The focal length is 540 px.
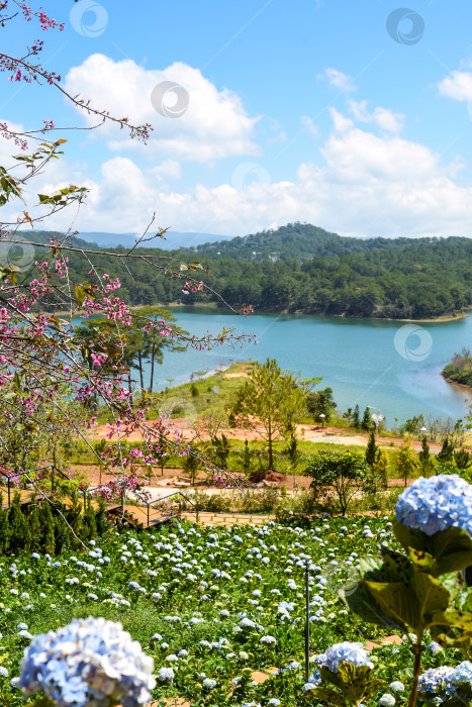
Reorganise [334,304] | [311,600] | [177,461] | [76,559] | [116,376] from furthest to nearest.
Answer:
[334,304] → [177,461] → [76,559] → [311,600] → [116,376]

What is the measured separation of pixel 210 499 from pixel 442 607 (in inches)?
429

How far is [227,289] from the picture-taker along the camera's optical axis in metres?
64.7

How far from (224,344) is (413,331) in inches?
2453

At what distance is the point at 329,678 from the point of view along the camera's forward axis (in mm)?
1581

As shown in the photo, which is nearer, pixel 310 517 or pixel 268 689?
pixel 268 689

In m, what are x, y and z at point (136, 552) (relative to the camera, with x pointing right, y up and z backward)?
(-1.27, -2.57, -6.91)

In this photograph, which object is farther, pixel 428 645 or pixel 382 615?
pixel 428 645

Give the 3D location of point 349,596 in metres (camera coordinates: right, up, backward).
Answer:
(0.26, -0.56, -1.24)

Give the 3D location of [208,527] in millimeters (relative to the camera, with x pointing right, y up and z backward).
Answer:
(-455, -2907, -8961)

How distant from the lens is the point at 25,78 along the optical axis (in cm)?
302

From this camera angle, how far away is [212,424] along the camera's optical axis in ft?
65.9

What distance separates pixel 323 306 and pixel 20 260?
7245 cm

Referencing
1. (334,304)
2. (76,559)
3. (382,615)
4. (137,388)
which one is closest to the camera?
(382,615)

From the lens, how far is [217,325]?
171 feet

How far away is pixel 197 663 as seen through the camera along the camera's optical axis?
4.07 meters

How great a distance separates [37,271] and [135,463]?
159 cm

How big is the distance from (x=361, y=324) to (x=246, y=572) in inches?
2400

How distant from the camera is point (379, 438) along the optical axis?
2308cm

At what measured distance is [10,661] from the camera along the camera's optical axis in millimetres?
3891

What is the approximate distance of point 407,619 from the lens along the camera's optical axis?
113 centimetres

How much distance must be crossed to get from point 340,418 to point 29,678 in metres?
27.9

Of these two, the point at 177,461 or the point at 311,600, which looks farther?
the point at 177,461
